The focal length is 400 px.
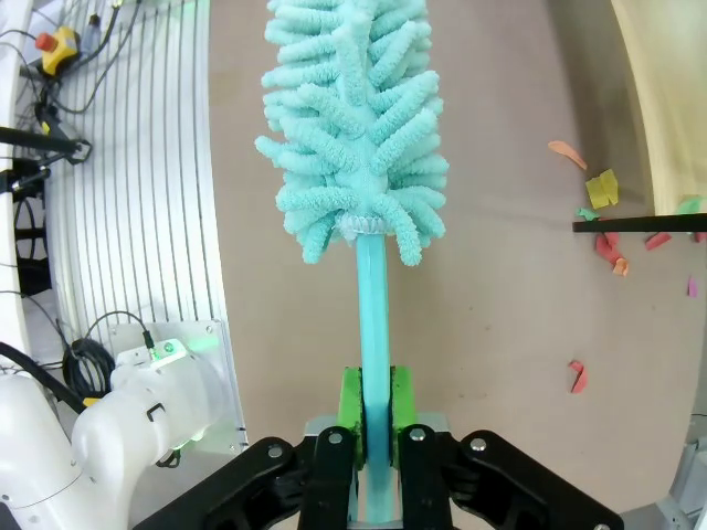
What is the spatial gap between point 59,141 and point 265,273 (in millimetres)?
403

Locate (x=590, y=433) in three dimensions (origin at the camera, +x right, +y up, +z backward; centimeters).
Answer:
(29.0, -19.6, -39.7)

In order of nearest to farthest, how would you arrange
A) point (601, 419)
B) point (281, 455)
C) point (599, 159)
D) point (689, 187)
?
point (281, 455) < point (689, 187) < point (599, 159) < point (601, 419)

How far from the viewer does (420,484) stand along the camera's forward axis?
84 millimetres

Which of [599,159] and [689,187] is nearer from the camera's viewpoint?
[689,187]

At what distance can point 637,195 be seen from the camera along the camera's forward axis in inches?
14.18

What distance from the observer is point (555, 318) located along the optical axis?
1.284ft

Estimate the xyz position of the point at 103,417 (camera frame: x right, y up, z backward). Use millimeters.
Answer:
(-307, -178, -398)

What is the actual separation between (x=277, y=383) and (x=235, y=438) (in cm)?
24.8

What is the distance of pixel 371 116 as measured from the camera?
4.52 inches

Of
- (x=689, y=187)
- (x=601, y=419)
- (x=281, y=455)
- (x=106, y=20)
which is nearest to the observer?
(x=281, y=455)

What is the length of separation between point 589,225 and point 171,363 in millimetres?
590

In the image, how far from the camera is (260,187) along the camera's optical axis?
0.427 m

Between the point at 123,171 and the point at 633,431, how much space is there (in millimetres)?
881

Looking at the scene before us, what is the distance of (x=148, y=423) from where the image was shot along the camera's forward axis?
44.1 cm

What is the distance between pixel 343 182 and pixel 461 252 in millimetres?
306

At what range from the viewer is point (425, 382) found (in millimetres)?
422

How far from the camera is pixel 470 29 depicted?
37.0 centimetres

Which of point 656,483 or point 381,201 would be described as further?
point 656,483

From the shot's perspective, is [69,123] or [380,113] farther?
[69,123]

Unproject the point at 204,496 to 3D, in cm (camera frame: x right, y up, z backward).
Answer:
(-3.5, -5.3, -7.9)

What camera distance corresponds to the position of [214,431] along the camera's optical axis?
615 mm

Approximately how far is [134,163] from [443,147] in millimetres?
523
